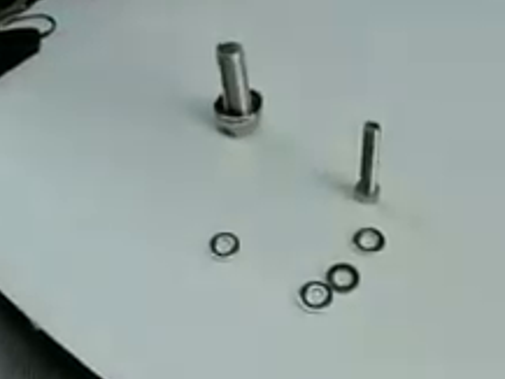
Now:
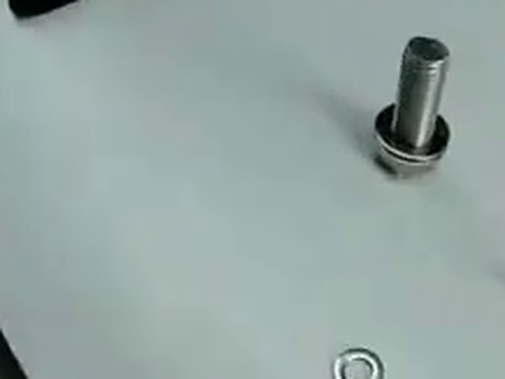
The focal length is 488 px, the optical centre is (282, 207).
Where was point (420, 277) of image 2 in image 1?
[255, 187]
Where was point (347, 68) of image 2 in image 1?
[198, 75]
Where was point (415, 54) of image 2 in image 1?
[223, 53]
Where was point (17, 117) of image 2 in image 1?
out of view
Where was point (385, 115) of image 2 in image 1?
[219, 99]
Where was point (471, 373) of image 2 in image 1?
[297, 232]
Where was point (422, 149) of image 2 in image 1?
[246, 113]
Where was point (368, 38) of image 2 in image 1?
[210, 58]
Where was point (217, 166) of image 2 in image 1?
[120, 155]
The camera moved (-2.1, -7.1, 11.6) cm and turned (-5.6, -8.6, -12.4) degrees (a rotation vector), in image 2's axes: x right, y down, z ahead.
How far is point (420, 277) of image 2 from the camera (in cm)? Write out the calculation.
Match in image 1: (255, 187)
Lens distortion: small
Without the rotation = (255, 187) rotated by (5.6, 8.6, 12.4) degrees = (338, 142)
Disparity in y = 142 − 277 = -135 px
Pixels from centre = 142 − 207 = -65 px
Depth = (focal length × move down − pixels from centre × move ahead) ÷ disparity = (488 × (-7.1) − (-65) × 11.6) ÷ (-135) = (-3464.8 − (-754)) ÷ (-135) = -2710.8 ÷ (-135) = 20.1 cm
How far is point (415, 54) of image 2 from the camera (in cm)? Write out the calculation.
Match in image 1: (223, 53)
Lens distortion: too large to triangulate
Depth by eye ≈ 17.9 cm
